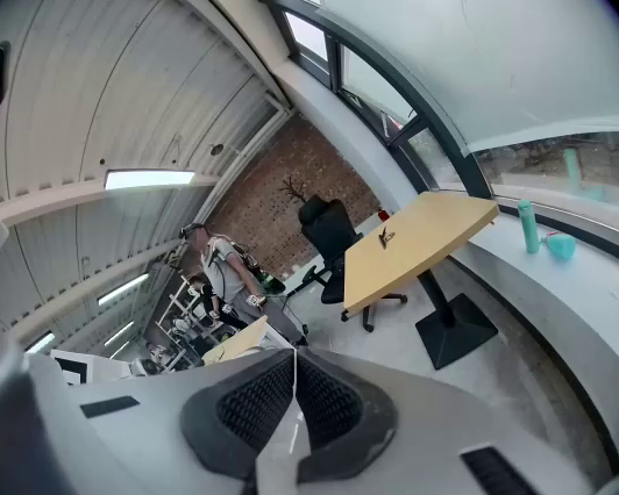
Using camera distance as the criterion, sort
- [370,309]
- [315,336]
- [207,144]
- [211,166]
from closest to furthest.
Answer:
[370,309], [315,336], [207,144], [211,166]

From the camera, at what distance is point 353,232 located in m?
1.59

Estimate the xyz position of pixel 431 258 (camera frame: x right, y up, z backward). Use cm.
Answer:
(37.3, -2.9, -48.9)

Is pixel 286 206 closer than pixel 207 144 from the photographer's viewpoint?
No

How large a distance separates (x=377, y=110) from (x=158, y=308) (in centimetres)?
653.0

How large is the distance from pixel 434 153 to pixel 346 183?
1.66 meters

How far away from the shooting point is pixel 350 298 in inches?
25.07

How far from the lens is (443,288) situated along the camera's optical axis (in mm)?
1175

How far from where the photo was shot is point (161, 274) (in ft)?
12.06

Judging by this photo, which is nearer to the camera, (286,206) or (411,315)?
(411,315)

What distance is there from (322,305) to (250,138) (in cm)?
326.4

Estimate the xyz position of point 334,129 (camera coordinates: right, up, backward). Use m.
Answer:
(0.306, 1.382, -1.883)

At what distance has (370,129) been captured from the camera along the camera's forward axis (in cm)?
168.0

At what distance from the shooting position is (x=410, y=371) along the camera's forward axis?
851 millimetres

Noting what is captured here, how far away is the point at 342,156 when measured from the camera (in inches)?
111.45

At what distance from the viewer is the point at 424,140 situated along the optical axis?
4.534 ft

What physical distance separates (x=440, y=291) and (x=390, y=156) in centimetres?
154.0

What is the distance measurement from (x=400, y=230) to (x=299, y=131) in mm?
2844

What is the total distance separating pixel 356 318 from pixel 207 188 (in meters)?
3.60

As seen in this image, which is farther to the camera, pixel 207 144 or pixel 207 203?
pixel 207 203

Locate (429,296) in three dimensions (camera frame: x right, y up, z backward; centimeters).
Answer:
(64.5, -25.1, -82.8)

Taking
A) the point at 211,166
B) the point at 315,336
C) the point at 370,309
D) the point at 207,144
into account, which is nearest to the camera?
the point at 370,309

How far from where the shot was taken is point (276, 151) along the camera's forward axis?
294.5 cm
